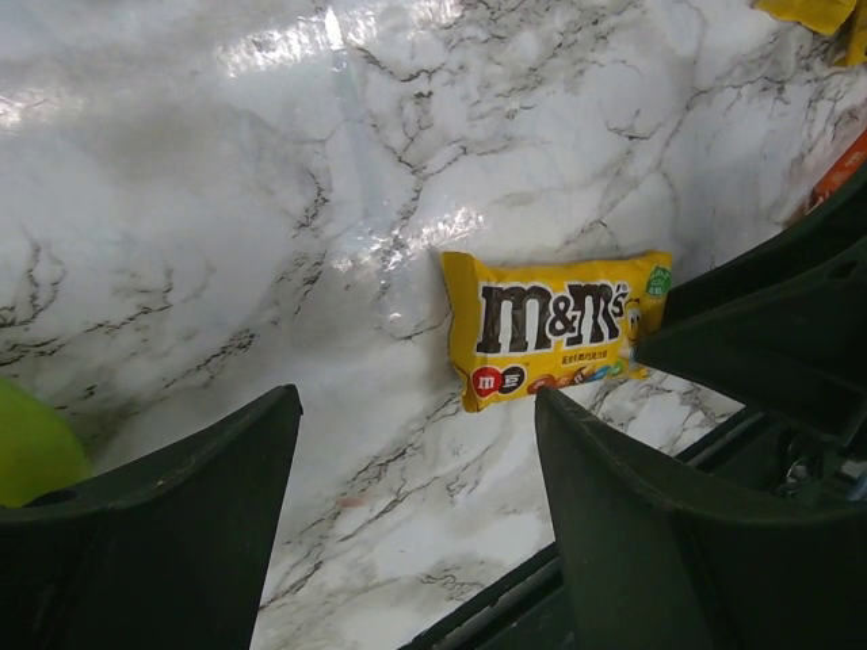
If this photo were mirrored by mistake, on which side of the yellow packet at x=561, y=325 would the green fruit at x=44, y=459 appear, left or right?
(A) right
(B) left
A
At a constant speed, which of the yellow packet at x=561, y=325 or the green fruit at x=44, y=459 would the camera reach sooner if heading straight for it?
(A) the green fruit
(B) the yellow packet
A
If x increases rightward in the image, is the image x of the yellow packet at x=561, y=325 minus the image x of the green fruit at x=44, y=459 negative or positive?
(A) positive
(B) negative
A
